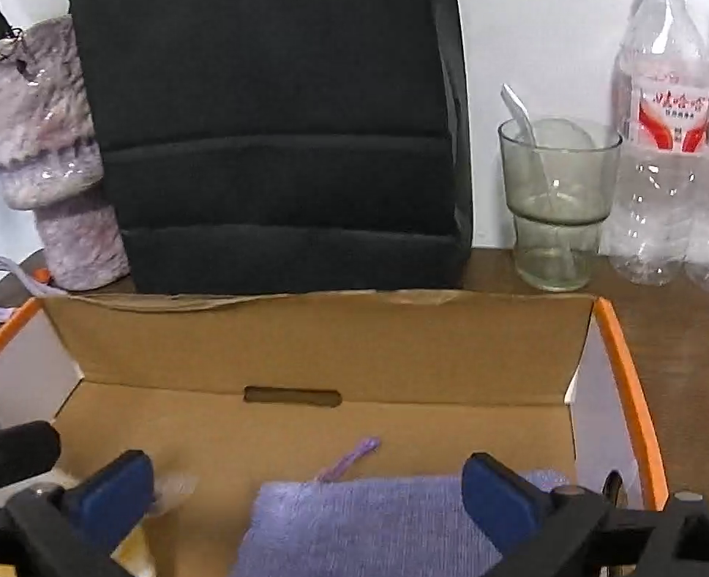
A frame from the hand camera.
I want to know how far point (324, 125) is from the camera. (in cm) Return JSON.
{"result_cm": 31.1}
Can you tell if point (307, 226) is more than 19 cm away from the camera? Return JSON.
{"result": true}
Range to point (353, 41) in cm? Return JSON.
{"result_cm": 27.6}
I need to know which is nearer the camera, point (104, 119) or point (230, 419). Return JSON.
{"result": "point (230, 419)"}
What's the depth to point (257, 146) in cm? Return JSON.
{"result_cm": 33.3}
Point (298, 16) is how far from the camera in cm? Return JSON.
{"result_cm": 28.1}
